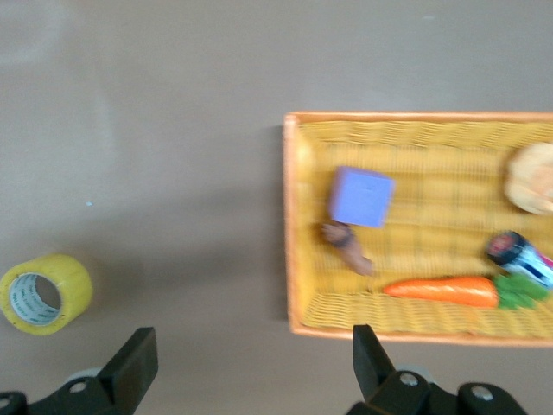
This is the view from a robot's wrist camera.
<question>Quick one: depth of the spot at (402, 334)?</question>
<answer>42.9 cm.</answer>
<question>So which is further, the spot at (518, 24) or the spot at (9, 147)?</question>
<answer>The spot at (9, 147).</answer>
<question>How far does the spot at (434, 149) lie from the point of view of this shot?</question>
<answer>44.6 cm.</answer>
<question>Quick sanity check: the spot at (140, 338) more than 29 cm out from the camera? Yes or no?</question>
<answer>No.</answer>
<question>Please verify whether the lens is less than 30 cm from the spot at (79, 15). Yes or no?</question>
<answer>No.</answer>
